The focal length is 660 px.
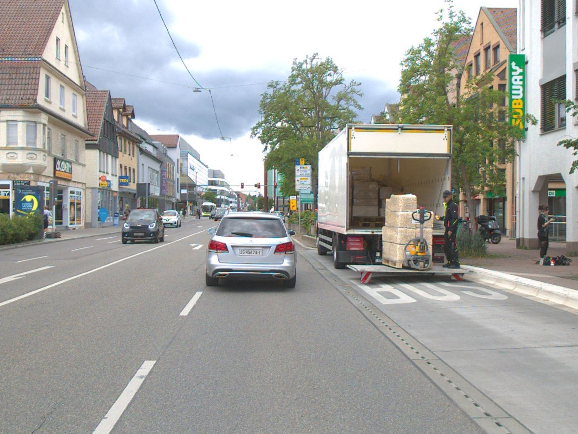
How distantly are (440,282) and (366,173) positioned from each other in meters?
8.28

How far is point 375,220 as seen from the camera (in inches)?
764

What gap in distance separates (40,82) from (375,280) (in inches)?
1259

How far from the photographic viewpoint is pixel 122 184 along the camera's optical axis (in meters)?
63.8

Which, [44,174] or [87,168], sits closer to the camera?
[44,174]

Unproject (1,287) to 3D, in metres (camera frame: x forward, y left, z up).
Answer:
(12.36, 5.47, -1.27)

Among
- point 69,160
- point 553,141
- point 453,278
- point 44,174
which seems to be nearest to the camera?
point 453,278

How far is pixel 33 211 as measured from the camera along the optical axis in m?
32.4

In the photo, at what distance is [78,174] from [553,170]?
35.1m

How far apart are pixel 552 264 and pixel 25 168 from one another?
99.8ft

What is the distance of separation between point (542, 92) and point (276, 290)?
636 inches

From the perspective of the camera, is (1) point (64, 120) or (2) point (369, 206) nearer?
(2) point (369, 206)

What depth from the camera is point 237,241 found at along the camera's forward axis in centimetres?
1224

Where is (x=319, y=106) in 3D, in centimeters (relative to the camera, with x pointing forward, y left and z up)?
(6731, -311, 1075)

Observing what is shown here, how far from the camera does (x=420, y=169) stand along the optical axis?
1921 cm

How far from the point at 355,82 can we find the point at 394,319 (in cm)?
6841

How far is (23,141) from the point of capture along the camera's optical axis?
37912 mm

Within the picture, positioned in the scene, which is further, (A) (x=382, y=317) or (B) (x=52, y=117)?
(B) (x=52, y=117)

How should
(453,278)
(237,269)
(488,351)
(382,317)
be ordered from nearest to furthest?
1. (488,351)
2. (382,317)
3. (237,269)
4. (453,278)

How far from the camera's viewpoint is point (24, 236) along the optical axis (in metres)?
28.8

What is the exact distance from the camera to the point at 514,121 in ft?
82.4

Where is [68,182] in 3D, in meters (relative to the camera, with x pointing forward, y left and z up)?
(45.66, 15.46, 2.32)

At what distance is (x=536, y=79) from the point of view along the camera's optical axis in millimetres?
25136
